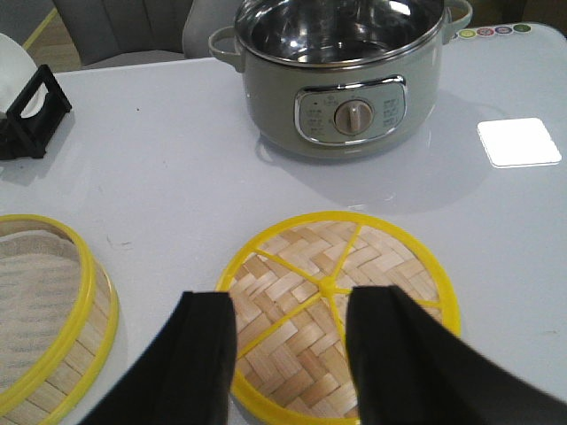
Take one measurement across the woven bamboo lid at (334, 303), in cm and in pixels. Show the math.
Actual span ≈ 22.0 cm
Edges: (234, 393), (410, 236)
Apparent span = √((410 - 234)² + (393 - 236)²) = 236 px
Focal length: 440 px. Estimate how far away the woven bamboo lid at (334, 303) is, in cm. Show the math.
Distance from the camera = focal length · actual span / apparent span = 440 · 22.0 / 236 = 41.0 cm
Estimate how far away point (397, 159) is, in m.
0.540
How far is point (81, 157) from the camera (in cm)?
61.8
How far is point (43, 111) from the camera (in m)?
0.645
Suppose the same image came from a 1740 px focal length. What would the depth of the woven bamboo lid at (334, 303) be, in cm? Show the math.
Distance from the camera = focal length · actual span / apparent span = 1740 · 22.0 / 236 = 162.2 cm
